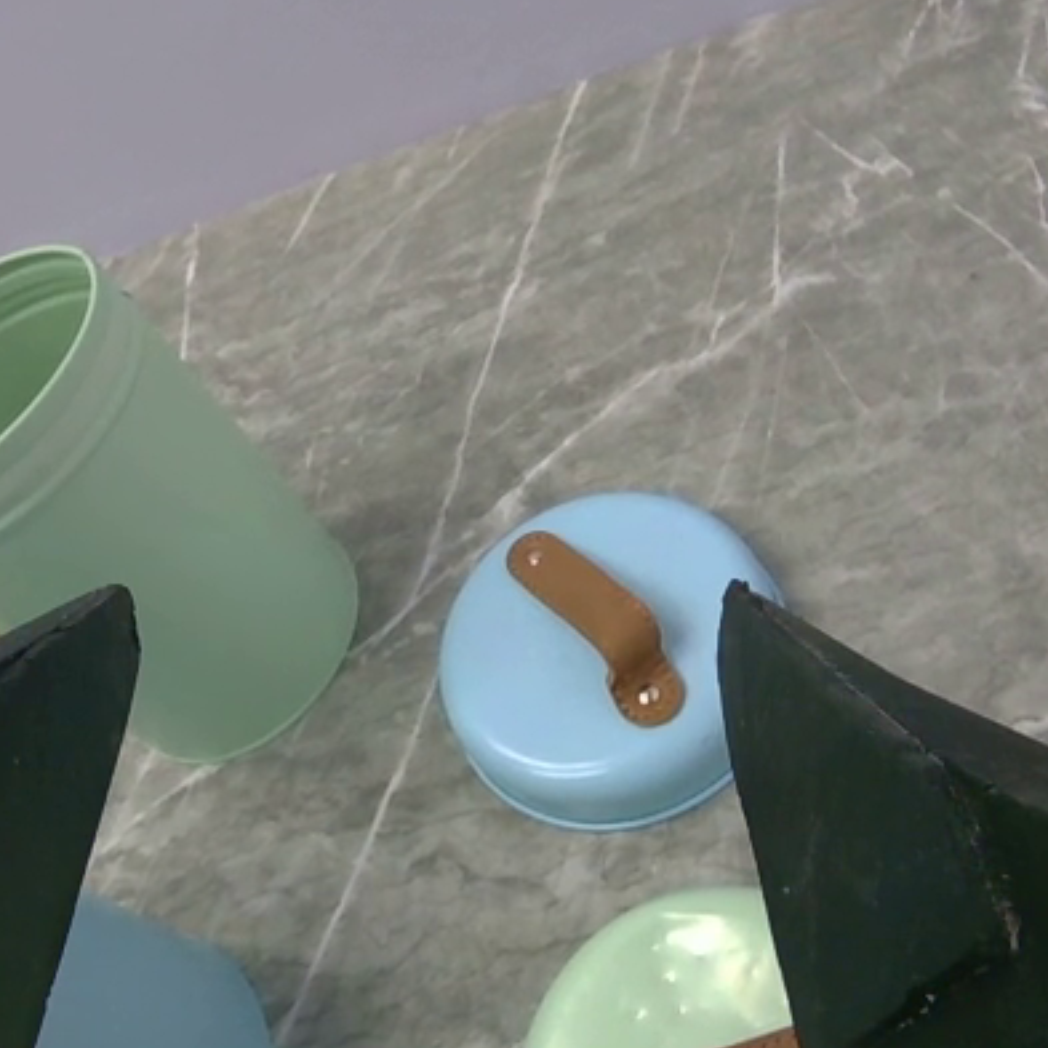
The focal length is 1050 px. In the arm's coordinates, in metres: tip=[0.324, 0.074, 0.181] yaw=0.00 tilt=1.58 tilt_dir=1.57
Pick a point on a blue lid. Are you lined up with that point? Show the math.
Blue lid: pixel (548, 737)
Spot straight below the gripper: (705, 933)
Error right in the image ≈ -0.037 m
Error up in the image ≈ 0.059 m
Image right, in the arm's axes = (cos(yaw), sin(yaw)) = (cos(0.00), sin(0.00)) = (1.000, 0.000)
Image up, in the arm's axes = (-sin(yaw), cos(yaw)) = (0.000, 1.000)
Move = error right × image right + error up × image up = -0.037 × (1.000, 0.000) + 0.059 × (0.000, 1.000) = (-0.037, 0.059) m
New position = tip + move = (0.324, 0.074) + (-0.037, 0.059) = (0.287, 0.133) m
Distance to move = √((-0.037)² + 0.059²) = 0.070 m
Lined up (within 0.02 m)? 0.070 ≥ 0.02, so no
